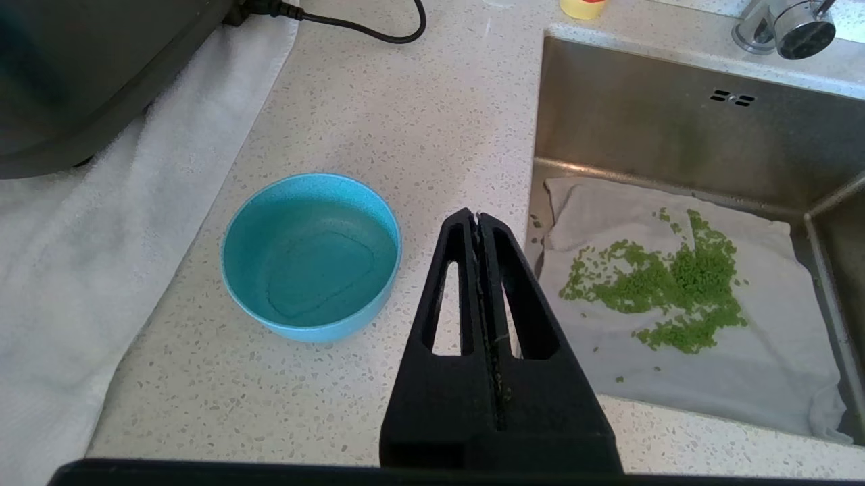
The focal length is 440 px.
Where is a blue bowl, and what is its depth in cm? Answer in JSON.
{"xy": [310, 254], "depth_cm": 31.6}
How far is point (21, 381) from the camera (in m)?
0.279
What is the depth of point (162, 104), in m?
0.366
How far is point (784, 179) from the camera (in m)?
0.621
